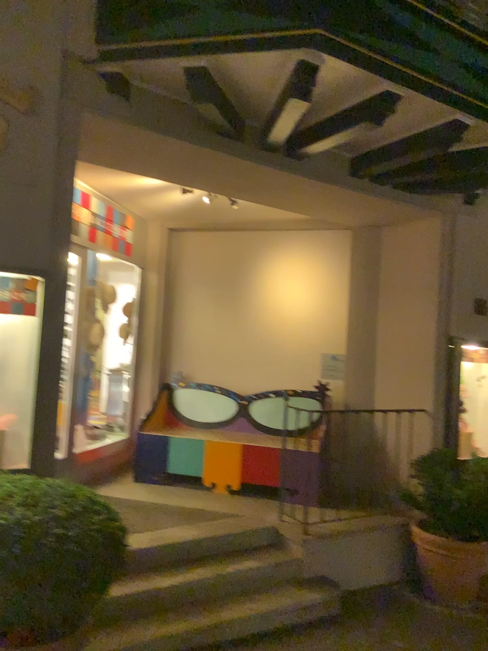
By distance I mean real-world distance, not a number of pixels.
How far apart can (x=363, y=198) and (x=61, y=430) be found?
108 inches

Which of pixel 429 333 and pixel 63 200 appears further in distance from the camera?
pixel 429 333

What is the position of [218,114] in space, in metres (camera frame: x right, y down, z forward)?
(-0.14, -1.19, 3.17)

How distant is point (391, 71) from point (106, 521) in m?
2.54

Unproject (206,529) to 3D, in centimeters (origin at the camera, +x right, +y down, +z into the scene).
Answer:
(-26, 145, 373)

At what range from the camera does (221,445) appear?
4.72 m

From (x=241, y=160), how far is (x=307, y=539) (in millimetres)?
2606

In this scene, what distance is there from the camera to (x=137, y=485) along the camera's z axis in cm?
470

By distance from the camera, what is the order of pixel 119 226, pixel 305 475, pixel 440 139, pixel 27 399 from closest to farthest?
pixel 27 399, pixel 440 139, pixel 305 475, pixel 119 226

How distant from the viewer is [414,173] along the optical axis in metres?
3.74

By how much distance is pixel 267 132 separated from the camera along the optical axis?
3.28 meters

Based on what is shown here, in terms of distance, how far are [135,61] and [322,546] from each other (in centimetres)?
329

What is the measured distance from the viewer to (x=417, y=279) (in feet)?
15.1

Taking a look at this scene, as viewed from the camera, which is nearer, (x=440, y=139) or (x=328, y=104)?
(x=328, y=104)

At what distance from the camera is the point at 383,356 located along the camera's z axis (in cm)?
487

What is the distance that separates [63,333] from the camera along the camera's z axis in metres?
2.78

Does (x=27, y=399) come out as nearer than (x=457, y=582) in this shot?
Yes

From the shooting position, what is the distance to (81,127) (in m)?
2.98

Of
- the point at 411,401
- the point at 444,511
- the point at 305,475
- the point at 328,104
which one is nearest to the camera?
the point at 328,104

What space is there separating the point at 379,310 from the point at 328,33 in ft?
9.30

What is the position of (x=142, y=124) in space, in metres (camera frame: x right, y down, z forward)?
(-0.57, -1.09, 3.04)

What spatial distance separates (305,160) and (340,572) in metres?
2.87

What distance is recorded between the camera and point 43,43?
8.77 ft
